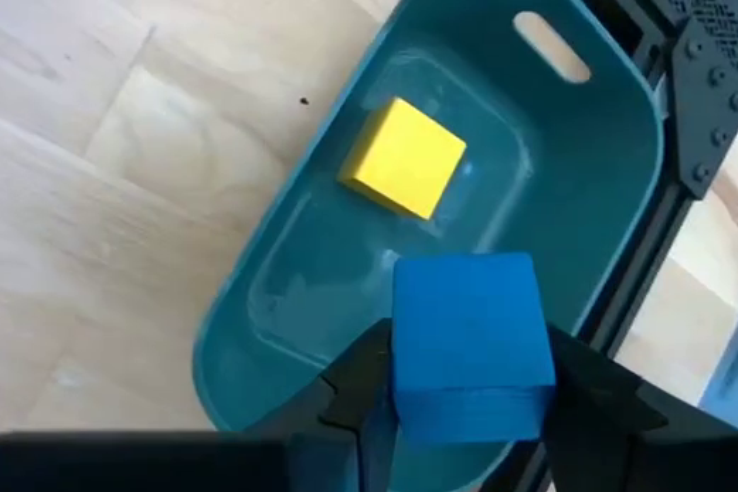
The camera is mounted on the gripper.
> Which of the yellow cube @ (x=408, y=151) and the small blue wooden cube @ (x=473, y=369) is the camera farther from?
yellow cube
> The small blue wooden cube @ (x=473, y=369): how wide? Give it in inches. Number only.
1.1
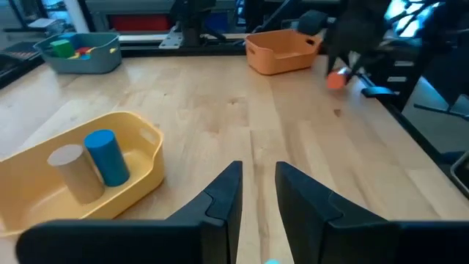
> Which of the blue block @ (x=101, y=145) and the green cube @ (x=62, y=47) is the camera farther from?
green cube
